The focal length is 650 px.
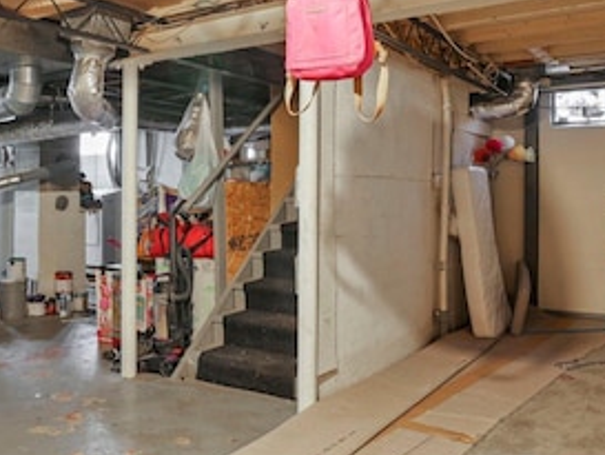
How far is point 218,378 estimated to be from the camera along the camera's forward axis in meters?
4.74

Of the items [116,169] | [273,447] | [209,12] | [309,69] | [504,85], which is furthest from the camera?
[116,169]

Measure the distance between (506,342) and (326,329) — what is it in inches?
103

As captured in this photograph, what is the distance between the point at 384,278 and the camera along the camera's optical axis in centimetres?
496

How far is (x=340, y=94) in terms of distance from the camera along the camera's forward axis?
14.3ft

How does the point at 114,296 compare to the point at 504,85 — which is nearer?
the point at 114,296

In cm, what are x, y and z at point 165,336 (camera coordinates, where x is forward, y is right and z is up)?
(549, -120, -94)

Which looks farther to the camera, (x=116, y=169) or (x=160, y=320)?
(x=116, y=169)

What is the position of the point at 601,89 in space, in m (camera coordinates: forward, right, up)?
(7.46, 3.09, 1.47)

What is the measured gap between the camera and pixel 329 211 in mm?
4165

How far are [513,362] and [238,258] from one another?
7.62ft

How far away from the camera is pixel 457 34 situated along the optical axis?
5731mm

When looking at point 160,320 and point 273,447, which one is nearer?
point 273,447

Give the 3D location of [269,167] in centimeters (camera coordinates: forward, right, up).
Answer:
(654, -37, 61)

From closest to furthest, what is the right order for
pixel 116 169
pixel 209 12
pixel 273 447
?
pixel 273 447
pixel 209 12
pixel 116 169

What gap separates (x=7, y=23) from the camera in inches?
169

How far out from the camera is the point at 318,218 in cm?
403

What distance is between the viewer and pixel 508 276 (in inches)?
301

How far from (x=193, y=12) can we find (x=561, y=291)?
200 inches

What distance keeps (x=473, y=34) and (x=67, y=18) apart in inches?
131

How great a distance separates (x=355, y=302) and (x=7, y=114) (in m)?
3.35

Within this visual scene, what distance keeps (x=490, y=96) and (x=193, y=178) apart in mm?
3294

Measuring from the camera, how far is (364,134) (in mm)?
4668
